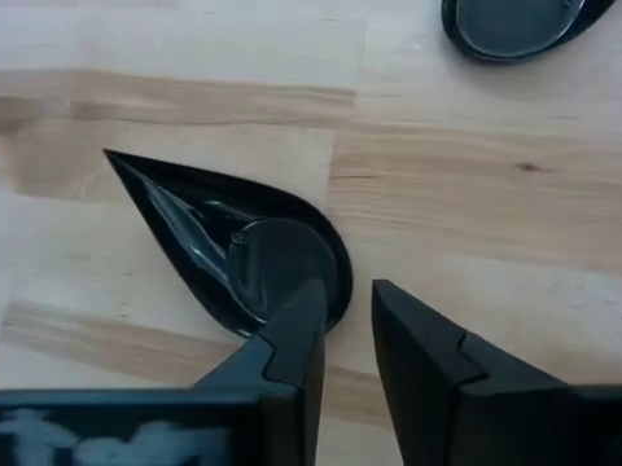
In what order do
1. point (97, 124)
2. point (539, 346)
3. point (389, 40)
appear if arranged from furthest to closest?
point (97, 124), point (389, 40), point (539, 346)

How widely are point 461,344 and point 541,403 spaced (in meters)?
0.03

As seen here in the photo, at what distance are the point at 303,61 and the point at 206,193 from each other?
63 millimetres

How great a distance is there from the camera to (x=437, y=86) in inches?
5.86

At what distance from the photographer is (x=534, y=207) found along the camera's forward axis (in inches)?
5.38

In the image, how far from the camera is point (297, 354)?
67 mm

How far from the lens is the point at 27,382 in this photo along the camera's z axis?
0.17 m

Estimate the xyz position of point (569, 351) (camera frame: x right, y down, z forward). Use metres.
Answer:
(0.081, 0.037, 0.129)

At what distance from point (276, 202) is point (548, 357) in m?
0.10

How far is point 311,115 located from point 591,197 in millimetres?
99

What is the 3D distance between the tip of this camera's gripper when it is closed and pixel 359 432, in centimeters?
5.8

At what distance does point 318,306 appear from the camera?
0.288ft

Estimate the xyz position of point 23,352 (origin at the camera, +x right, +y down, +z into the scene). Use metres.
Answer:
(-0.117, 0.049, 0.172)

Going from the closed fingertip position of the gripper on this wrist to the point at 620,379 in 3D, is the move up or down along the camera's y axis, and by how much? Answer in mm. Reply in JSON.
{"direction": "down", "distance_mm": 27}

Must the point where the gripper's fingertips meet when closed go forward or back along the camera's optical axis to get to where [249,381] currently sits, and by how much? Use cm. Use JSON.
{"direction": "back", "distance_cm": 5.1}

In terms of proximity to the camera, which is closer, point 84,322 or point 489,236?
point 489,236

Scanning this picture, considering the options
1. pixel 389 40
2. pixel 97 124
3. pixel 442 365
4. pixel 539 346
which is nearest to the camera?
pixel 442 365

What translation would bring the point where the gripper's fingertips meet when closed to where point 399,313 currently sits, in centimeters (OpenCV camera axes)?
(0.5, -0.2, -2.5)

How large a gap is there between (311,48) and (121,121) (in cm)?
8.5

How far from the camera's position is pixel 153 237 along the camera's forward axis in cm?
16.6

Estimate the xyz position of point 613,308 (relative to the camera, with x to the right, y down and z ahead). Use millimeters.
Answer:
(94, 24, 128)

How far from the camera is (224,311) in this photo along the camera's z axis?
0.484 feet

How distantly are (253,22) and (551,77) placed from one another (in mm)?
113

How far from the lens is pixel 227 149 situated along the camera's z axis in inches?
6.45

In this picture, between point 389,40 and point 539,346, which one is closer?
point 539,346

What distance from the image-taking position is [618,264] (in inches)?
5.08
